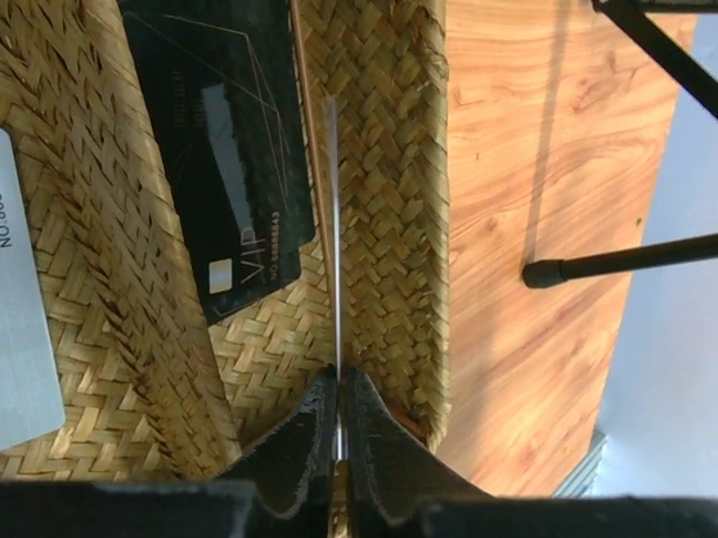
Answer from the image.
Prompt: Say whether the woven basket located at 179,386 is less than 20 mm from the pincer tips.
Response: no

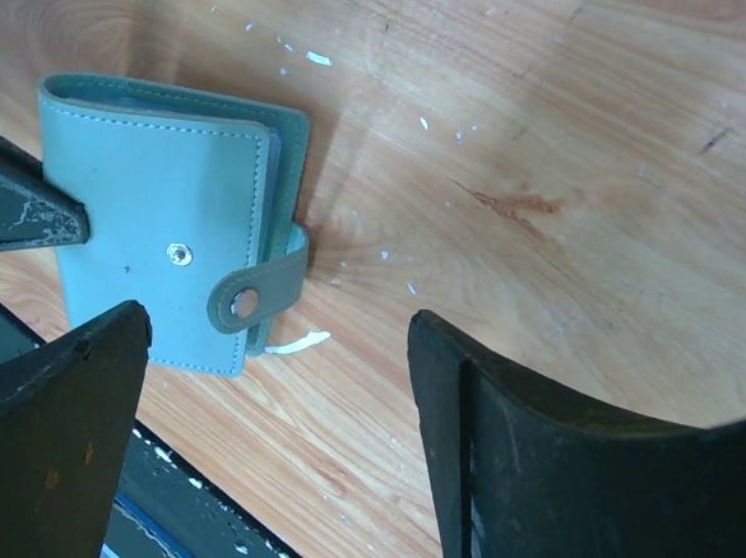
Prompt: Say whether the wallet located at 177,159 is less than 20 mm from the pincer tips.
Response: no

